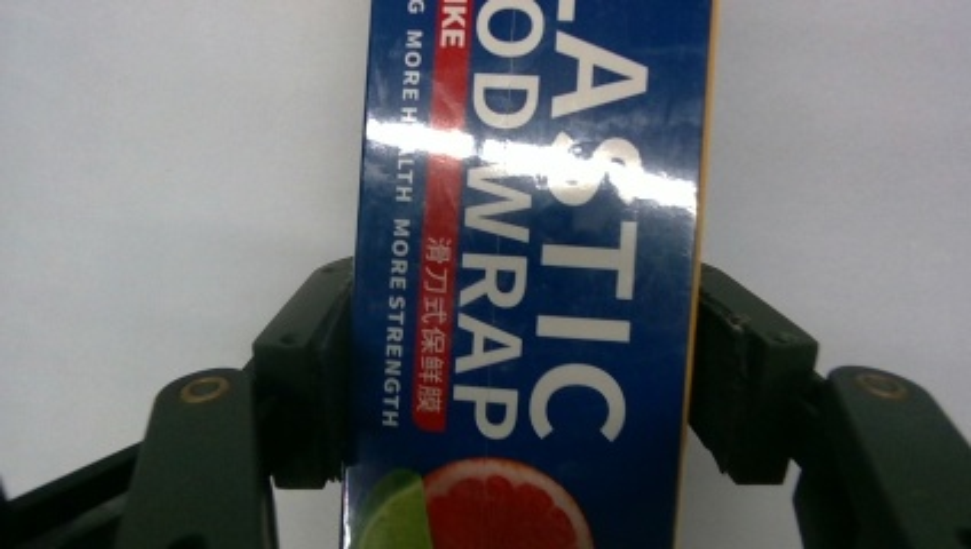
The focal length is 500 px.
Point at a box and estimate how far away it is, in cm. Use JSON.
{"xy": [539, 229], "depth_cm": 7.1}
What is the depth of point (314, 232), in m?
0.128
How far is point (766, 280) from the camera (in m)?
0.120
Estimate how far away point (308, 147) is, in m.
0.128
